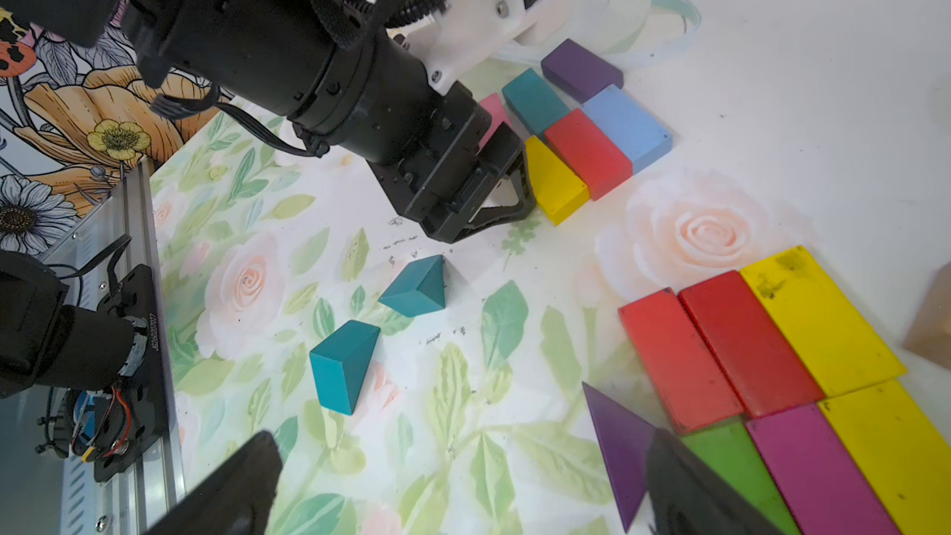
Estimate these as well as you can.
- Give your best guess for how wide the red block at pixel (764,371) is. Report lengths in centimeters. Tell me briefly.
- Something like 3.0 cm.
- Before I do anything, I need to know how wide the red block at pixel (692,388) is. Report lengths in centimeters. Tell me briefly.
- Looks like 3.0 cm.
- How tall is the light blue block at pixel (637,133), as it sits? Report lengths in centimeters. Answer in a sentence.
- It's 1.5 cm tall.
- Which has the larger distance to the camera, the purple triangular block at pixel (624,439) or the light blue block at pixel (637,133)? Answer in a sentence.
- The light blue block, it's more distant.
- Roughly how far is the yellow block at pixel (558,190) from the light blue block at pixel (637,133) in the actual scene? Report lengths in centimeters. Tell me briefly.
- About 6.1 cm.
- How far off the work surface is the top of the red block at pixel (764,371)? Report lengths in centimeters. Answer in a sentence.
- It reaches 1.6 cm.
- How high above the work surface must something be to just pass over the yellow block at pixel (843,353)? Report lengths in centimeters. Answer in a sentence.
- Its top is 1.6 cm up.
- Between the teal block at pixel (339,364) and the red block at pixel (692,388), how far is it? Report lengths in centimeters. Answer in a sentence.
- The distance is about 19.9 cm.
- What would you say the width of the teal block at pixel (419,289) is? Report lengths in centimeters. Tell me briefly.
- Around 4.5 cm, I'd say.
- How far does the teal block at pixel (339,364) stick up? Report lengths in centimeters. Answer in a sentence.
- Its top is 2.9 cm up.
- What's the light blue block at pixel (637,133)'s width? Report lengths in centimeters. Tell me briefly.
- Close to 2.9 cm.
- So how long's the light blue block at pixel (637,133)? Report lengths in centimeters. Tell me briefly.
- 6.0 cm.
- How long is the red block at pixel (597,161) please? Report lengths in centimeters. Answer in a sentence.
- My estimate is 6.0 cm.
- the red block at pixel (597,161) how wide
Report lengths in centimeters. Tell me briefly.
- Looks like 3.0 cm.
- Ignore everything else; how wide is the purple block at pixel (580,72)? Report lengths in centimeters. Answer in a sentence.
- That'd be about 3.4 cm.
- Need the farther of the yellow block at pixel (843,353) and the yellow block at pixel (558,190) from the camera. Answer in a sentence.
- It would be the yellow block at pixel (558,190).
